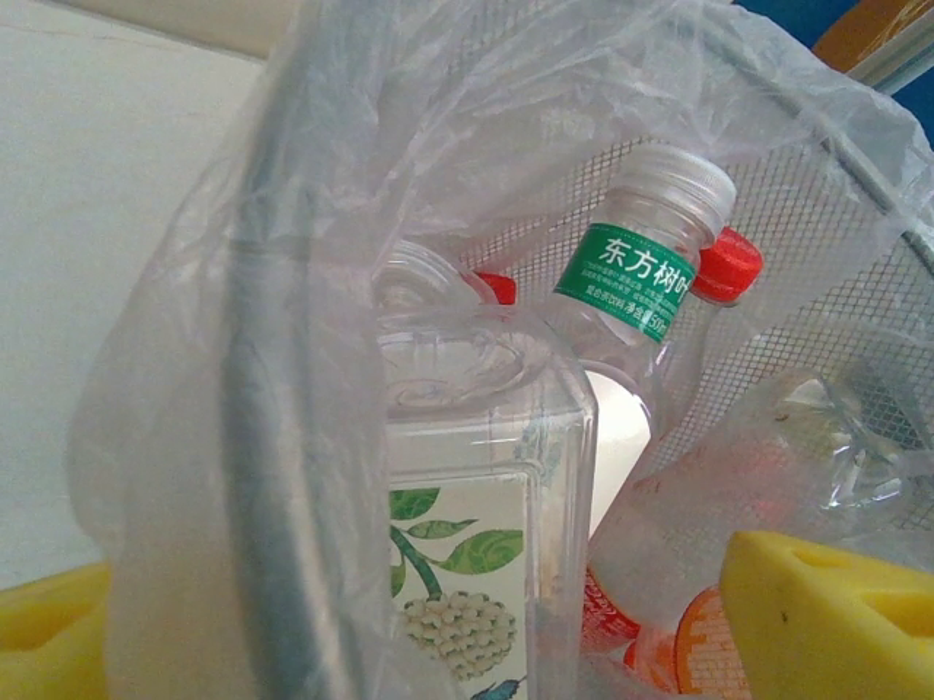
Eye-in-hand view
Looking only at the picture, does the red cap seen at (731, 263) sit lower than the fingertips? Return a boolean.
False

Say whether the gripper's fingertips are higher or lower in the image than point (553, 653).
Higher

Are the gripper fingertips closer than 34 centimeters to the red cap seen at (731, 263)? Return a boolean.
True

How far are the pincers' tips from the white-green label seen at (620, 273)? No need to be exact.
5 inches

